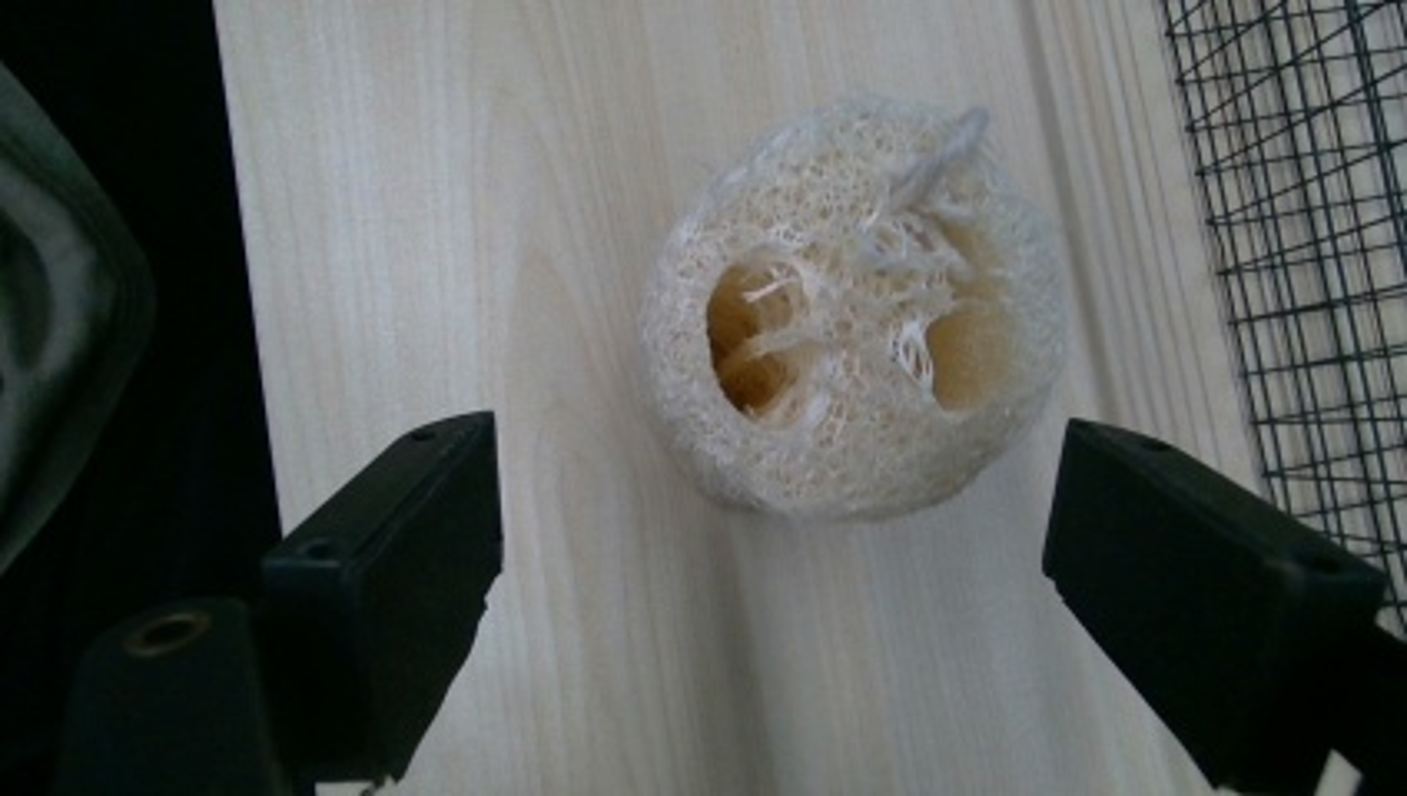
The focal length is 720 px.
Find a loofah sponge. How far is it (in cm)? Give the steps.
Location: (854, 356)
Opposite edges: (764, 145), (941, 498)
Apparent span = √((941 - 764)² + (498 - 145)²) = 395 px
Physical span ≈ 6.1 cm
Distance = focal length × physical span / apparent span = 720 × 6.1 / 395 = 11.1 cm
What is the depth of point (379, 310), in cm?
17.7
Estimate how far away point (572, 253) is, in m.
0.18
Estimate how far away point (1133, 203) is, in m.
0.19
